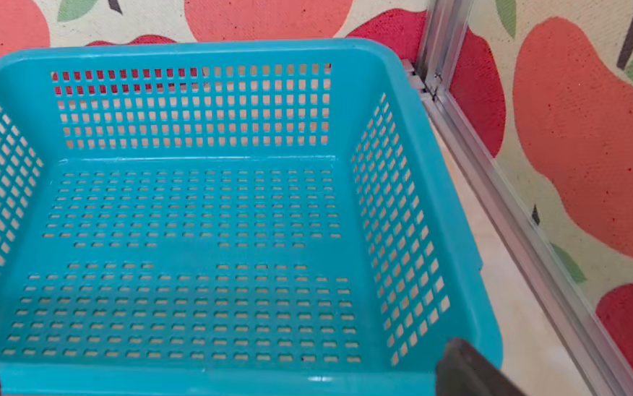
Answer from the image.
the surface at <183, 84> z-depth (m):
0.413
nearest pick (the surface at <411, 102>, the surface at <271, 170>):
surface at <411, 102>
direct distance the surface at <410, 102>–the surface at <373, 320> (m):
0.147
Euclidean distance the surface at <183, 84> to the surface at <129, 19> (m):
0.142
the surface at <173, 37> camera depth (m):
0.515
